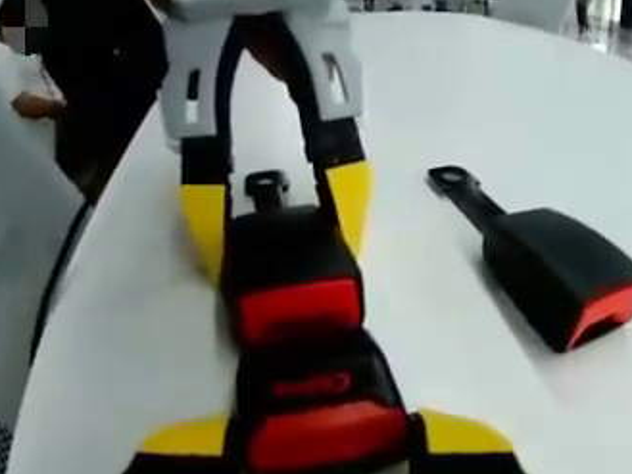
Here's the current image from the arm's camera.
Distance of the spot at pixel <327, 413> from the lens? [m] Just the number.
0.101
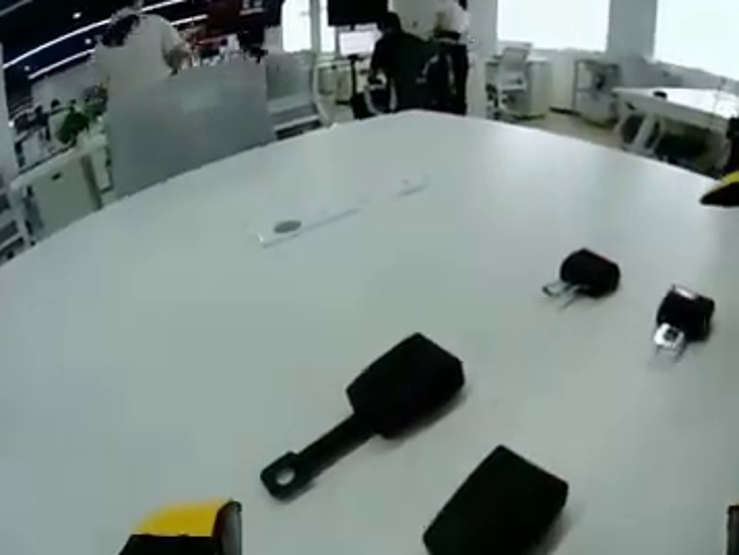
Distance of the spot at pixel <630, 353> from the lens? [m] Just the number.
0.302
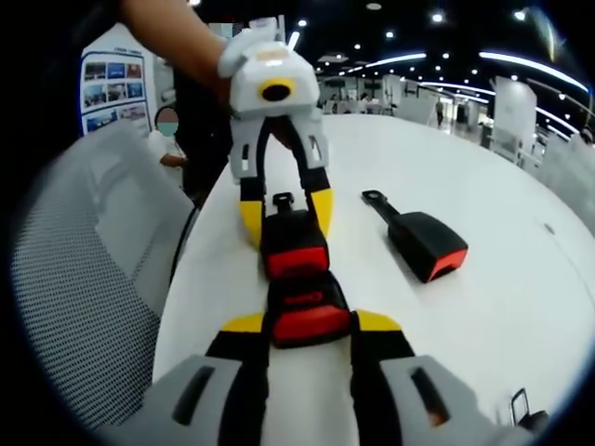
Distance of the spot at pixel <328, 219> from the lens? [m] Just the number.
0.180
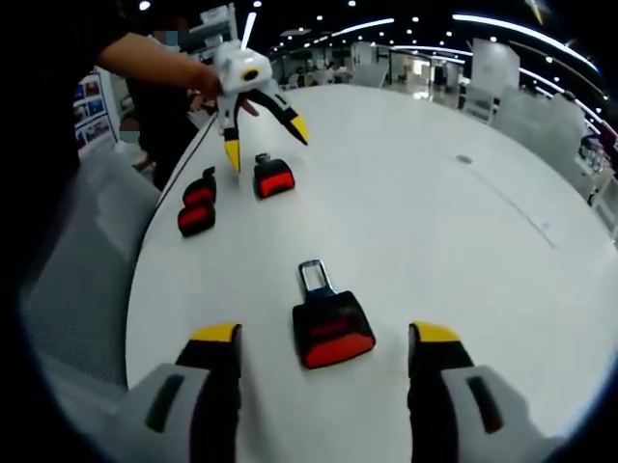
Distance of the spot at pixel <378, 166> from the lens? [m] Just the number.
0.298
